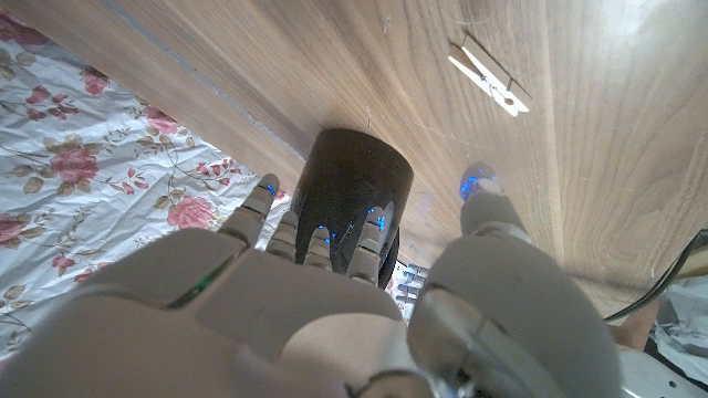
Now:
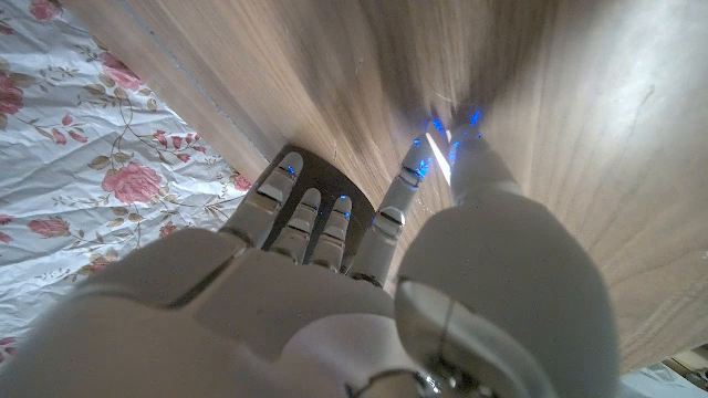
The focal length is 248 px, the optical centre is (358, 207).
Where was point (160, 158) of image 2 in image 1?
[207, 187]
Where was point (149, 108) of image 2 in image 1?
[189, 146]
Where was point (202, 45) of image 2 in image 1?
[242, 62]
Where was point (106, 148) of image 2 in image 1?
[164, 189]
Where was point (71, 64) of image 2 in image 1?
[124, 125]
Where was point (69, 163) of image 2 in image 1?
[139, 208]
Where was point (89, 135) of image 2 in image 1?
[148, 181]
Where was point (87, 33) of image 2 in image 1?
[131, 95]
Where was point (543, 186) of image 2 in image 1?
[564, 69]
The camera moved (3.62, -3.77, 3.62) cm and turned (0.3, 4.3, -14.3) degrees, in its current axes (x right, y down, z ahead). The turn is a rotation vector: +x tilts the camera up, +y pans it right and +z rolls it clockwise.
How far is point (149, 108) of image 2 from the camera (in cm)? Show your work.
Match in image 1: (189, 146)
Lens distortion: small, but non-square pixels can throw off triangulation
Estimated depth ~ 48.6 cm
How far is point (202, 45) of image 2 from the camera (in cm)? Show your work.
Match in image 1: (242, 62)
Lens distortion: small, but non-square pixels can throw off triangulation
Estimated depth ~ 22.9 cm
